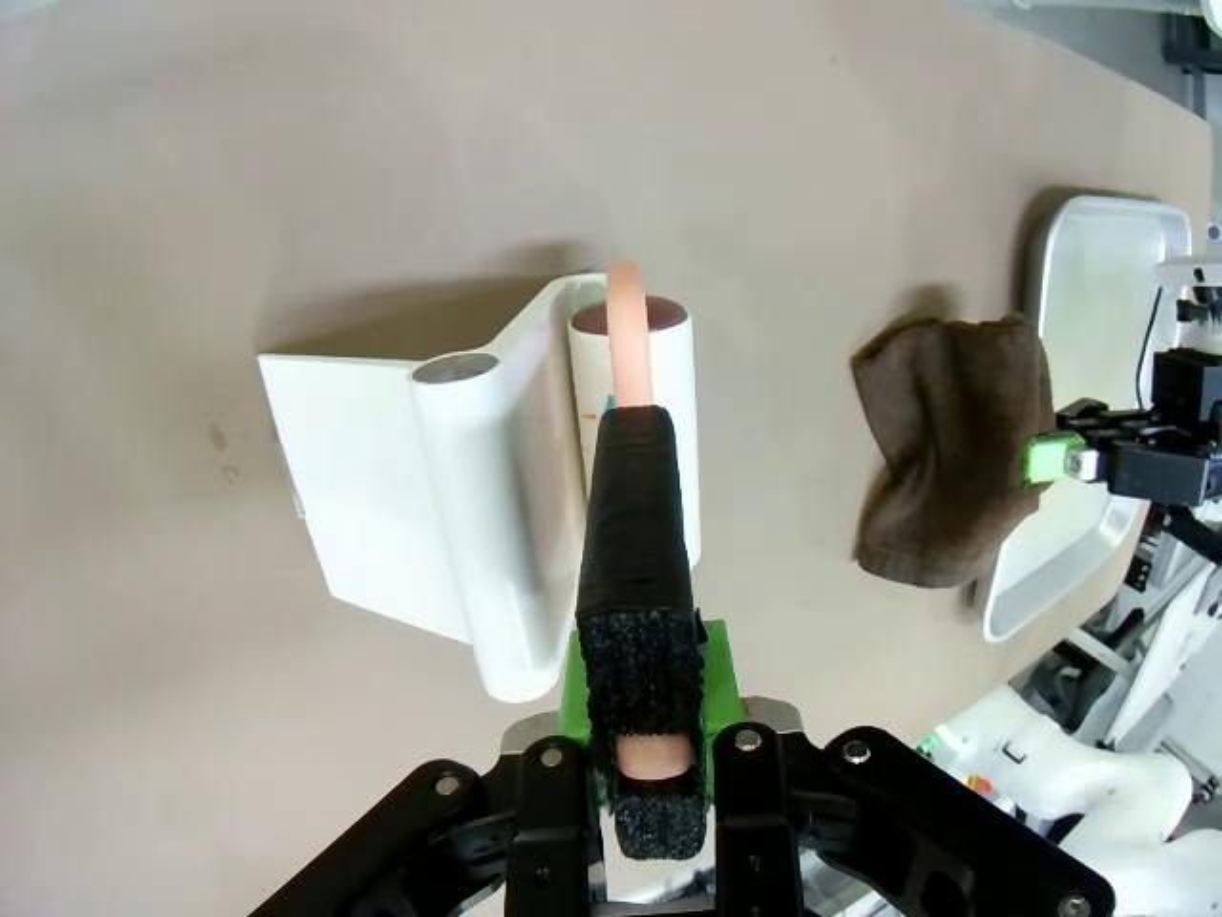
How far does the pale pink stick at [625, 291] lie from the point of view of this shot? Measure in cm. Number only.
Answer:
18.7
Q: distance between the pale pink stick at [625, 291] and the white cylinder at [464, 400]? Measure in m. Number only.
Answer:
0.056
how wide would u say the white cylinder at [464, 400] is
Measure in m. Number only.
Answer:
0.022
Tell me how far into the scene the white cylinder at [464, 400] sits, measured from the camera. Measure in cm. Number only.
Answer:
16.5
